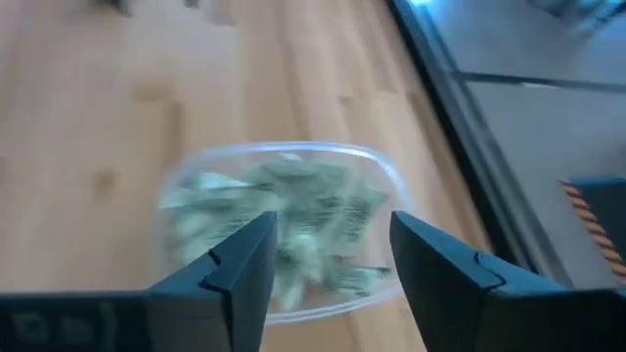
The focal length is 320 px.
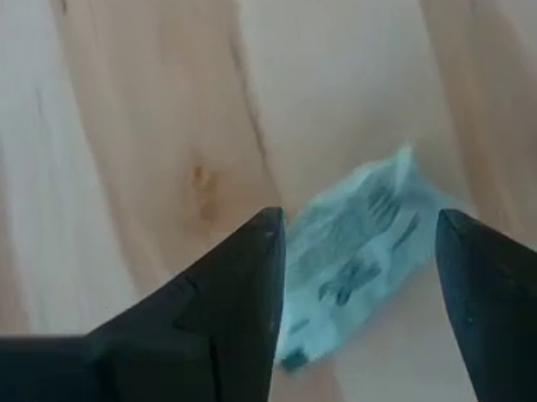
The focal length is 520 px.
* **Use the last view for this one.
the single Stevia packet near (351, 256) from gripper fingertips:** 12 mm
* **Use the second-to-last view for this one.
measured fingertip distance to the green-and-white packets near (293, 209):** 78 mm
